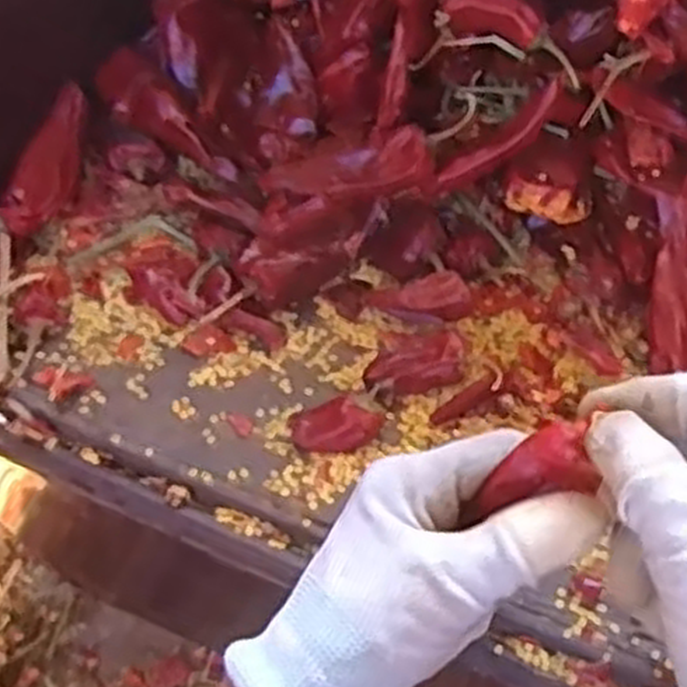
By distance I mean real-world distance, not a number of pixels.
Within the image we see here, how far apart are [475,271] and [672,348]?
10.6cm

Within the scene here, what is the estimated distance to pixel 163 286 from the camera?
0.484 meters

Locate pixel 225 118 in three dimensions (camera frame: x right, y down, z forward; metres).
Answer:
(-0.057, -0.115, 0.514)

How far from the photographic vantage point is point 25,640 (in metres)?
0.839

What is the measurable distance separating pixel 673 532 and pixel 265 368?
0.235 m

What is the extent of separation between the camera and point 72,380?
46.1 cm

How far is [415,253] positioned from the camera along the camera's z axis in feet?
1.550

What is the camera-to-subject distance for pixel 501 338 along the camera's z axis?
461 mm

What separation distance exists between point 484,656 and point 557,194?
0.213m

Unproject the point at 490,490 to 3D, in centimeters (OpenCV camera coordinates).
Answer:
(5.1, 5.1, 33.1)

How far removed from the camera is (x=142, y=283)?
49.1 cm

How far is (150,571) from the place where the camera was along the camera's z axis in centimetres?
89.1

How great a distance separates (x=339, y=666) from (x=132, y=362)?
207 mm

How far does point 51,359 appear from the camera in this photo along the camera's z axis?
473 millimetres

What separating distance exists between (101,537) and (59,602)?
0.208 ft

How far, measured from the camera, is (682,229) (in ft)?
1.449

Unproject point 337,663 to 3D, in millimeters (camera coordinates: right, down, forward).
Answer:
(-1, 100, 309)

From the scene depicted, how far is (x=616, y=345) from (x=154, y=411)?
0.212 m
